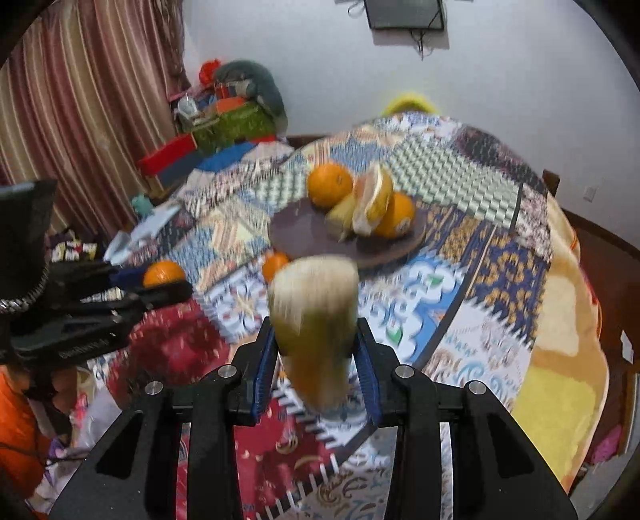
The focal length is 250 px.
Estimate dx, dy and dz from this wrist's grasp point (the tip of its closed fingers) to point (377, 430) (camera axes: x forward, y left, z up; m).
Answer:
(0.009, -0.043, -0.077)

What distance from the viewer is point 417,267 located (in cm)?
23.8

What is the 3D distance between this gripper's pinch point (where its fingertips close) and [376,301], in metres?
0.106

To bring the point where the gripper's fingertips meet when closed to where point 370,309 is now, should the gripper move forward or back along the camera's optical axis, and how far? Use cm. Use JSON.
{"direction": "forward", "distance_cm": 8.6}

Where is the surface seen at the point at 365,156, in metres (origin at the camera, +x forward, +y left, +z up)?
(0.455, -0.105, 0.218)

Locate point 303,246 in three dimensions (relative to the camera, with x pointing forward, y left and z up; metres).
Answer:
(0.283, 0.011, 0.022)

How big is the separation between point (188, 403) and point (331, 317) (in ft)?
0.195

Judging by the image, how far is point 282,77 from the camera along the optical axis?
1305 mm

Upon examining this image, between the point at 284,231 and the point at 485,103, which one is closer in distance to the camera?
the point at 284,231

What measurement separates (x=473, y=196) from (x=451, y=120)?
13.25 inches

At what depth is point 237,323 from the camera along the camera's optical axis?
0.232 meters

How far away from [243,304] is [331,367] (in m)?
0.165

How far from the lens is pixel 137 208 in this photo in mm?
1426

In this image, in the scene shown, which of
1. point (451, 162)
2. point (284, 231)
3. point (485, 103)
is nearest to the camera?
point (284, 231)

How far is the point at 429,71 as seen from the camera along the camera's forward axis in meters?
0.888

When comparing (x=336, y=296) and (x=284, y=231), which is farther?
(x=284, y=231)

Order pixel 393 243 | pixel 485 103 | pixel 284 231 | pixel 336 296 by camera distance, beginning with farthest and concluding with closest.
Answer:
pixel 485 103
pixel 284 231
pixel 393 243
pixel 336 296

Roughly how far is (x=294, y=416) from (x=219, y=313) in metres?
0.135

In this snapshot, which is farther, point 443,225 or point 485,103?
point 485,103

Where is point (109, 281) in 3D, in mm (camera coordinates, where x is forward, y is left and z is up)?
(151, 166, -13)

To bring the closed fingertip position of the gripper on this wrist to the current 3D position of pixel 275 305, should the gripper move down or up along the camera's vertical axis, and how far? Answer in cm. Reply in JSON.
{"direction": "up", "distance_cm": 2.1}

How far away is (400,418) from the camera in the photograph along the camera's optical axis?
6.1 cm

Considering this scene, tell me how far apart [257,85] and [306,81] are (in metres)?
0.329

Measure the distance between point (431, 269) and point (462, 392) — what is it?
0.605 feet

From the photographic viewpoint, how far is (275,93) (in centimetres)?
135.5

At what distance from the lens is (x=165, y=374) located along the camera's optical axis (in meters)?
0.187

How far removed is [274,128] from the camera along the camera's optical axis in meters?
1.628
